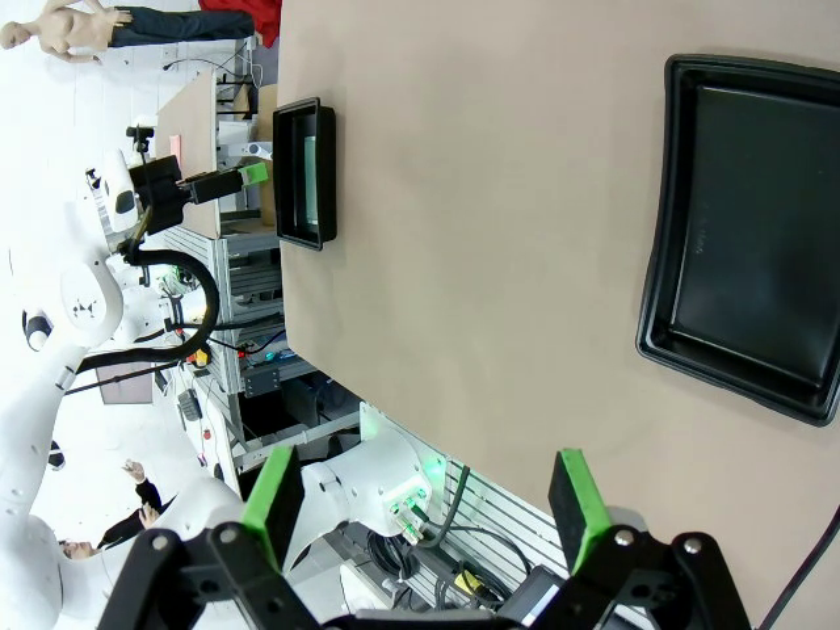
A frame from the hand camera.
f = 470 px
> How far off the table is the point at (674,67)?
1.2 inches.
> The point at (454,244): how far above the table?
0.0 inches.
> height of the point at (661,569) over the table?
8.9 inches.
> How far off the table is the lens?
12.1 inches.
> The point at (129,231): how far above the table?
9.8 inches.
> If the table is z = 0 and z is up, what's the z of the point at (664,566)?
8.8 inches.
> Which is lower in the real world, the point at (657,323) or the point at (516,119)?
The point at (516,119).
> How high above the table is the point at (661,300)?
0.8 inches.
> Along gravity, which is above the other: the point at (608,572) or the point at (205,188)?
The point at (608,572).
